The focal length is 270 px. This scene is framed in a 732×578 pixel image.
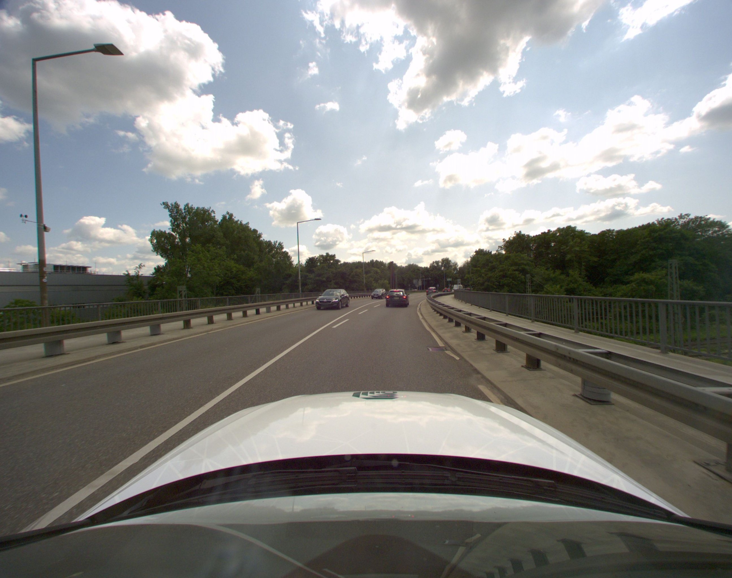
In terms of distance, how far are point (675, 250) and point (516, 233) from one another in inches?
1228

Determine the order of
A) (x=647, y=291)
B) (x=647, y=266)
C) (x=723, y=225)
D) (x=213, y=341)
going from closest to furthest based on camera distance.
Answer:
(x=213, y=341) < (x=647, y=291) < (x=647, y=266) < (x=723, y=225)

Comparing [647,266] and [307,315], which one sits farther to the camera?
[647,266]

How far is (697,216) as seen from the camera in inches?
2517

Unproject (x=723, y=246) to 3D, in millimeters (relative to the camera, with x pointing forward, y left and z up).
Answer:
(64006, -82291, 9412)

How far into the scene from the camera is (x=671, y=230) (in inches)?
2250

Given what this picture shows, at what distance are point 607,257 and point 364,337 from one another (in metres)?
86.3

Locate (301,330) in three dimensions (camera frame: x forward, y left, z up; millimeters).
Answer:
(10205, 2609, -1588)

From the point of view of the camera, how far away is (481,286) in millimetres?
58659

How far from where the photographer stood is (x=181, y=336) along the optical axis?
8.66 m

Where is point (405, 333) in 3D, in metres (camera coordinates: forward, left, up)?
(9.33, -1.18, -1.56)

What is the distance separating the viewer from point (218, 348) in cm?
700

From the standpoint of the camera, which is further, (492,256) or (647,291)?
(492,256)

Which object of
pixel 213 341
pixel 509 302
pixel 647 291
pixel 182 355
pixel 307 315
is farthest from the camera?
pixel 647 291

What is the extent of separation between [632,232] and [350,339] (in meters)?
85.3

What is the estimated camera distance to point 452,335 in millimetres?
8313

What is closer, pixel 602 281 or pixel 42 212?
pixel 42 212

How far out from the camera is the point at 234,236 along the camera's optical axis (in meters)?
73.8

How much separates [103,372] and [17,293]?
354 feet

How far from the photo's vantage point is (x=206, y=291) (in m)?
49.7

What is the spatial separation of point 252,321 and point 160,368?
7.94 meters

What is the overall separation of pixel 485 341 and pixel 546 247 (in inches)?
3138

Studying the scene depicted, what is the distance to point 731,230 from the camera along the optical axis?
6489 centimetres
